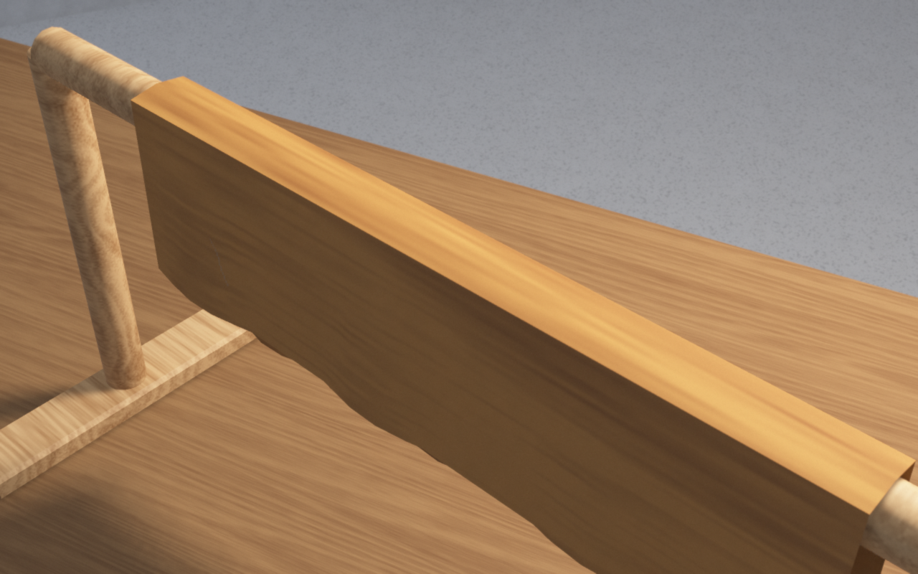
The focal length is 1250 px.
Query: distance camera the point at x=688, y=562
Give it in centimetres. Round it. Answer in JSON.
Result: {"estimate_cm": 34}
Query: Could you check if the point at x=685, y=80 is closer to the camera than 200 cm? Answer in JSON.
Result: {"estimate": false}
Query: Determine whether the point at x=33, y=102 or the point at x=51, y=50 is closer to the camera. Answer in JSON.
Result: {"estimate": "point at x=51, y=50"}
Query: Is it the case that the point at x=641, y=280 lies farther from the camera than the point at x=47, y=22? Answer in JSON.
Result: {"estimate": false}
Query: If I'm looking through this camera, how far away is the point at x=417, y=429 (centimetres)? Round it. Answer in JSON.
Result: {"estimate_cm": 41}
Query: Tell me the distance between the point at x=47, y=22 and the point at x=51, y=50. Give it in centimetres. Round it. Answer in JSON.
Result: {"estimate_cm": 237}
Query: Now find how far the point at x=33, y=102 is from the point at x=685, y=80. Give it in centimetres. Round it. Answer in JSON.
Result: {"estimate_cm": 182}
